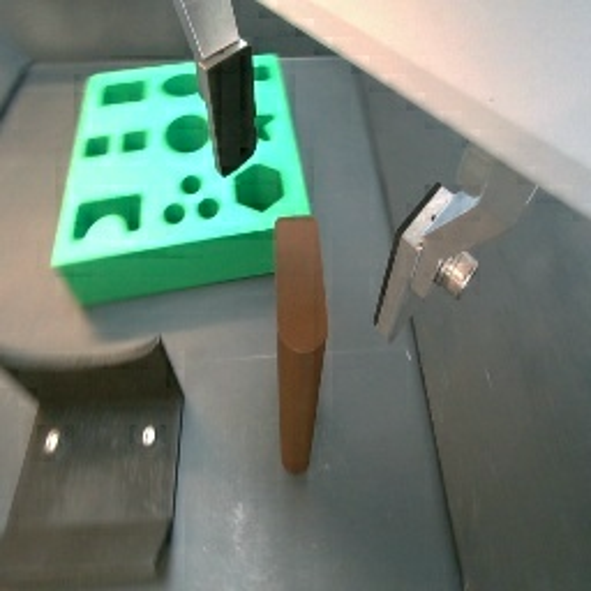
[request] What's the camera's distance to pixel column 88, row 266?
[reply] about 31.5 centimeters
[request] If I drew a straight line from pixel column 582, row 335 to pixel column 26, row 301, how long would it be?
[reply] about 46.2 centimeters
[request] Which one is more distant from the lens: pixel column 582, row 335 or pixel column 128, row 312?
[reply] pixel column 128, row 312
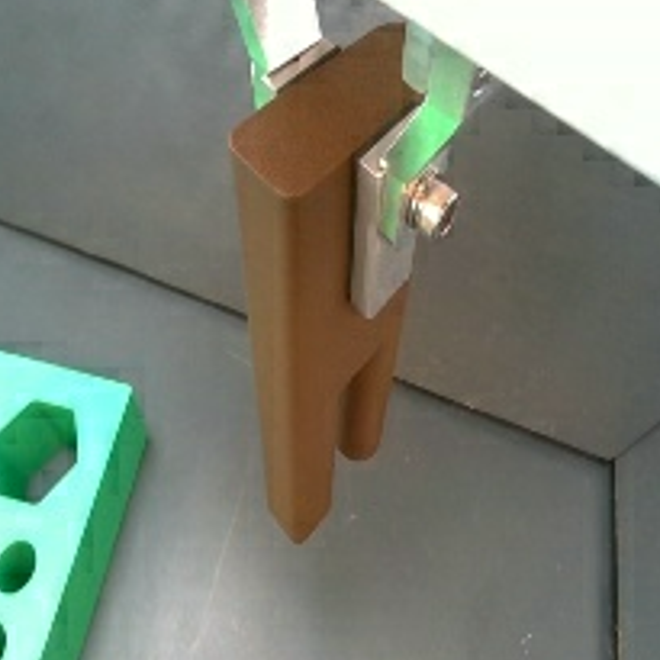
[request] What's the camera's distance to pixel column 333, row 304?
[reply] about 14.4 centimeters
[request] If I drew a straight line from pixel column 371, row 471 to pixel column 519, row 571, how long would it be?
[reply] about 10.9 centimeters
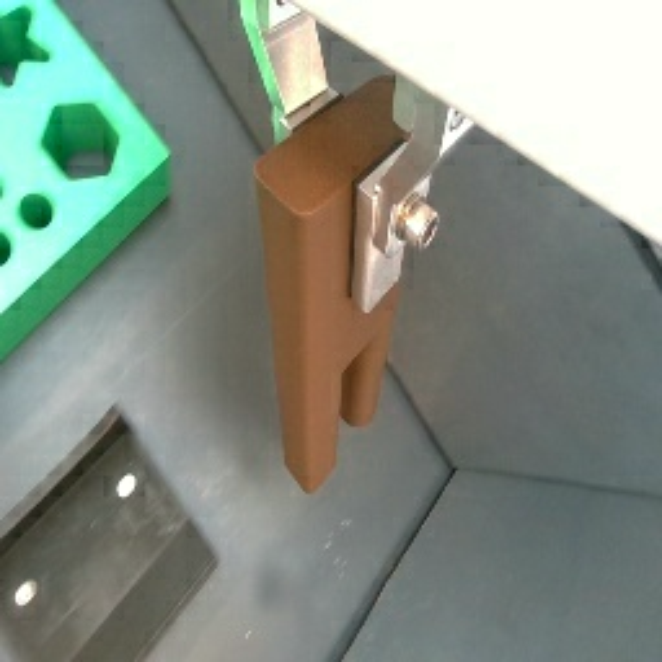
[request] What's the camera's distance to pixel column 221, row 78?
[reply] about 39.3 centimeters
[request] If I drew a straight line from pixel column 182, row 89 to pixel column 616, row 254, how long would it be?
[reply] about 39.8 centimeters
